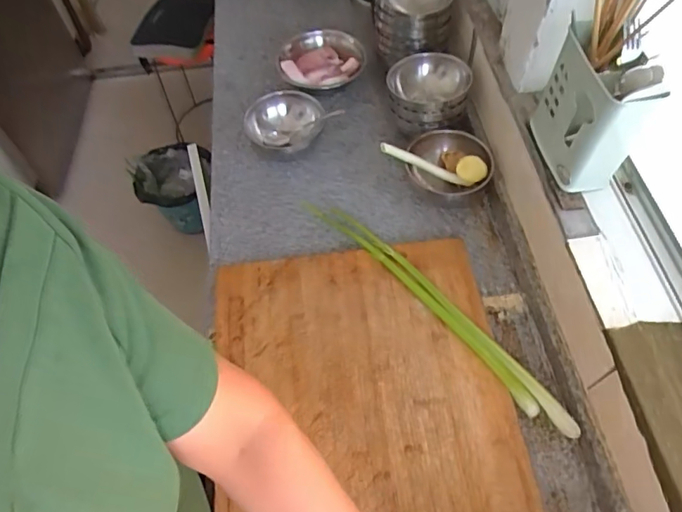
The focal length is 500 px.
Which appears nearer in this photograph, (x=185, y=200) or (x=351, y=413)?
(x=351, y=413)

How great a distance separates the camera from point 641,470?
0.575 meters

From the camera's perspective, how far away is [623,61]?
0.603 m

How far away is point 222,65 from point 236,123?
0.247 metres

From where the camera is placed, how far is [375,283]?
762mm

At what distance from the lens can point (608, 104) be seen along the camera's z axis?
56.2cm

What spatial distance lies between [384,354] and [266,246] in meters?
0.289

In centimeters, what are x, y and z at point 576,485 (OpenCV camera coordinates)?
(29.7, 28.9, 62.9)

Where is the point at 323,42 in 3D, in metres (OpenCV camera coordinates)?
(-0.038, -0.468, 1.096)

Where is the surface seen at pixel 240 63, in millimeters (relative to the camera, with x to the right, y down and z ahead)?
(-234, -446, 1160)

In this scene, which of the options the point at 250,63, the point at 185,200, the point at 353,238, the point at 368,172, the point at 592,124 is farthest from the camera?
the point at 185,200

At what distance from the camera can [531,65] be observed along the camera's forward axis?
74.3 centimetres

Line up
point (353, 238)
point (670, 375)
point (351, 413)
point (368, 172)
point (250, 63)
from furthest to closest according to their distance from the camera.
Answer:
point (250, 63) > point (368, 172) > point (353, 238) > point (351, 413) > point (670, 375)

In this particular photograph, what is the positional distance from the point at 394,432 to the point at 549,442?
0.204 meters

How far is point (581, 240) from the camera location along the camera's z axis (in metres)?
0.640

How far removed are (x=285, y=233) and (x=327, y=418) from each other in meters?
0.330

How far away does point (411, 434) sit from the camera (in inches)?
25.42

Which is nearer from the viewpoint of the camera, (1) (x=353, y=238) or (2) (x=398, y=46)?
(1) (x=353, y=238)

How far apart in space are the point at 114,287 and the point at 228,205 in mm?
631

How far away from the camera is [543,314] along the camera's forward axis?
71.4 centimetres

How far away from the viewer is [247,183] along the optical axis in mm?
928

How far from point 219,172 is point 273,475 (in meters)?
0.673

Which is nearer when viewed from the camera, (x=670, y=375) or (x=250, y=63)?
(x=670, y=375)
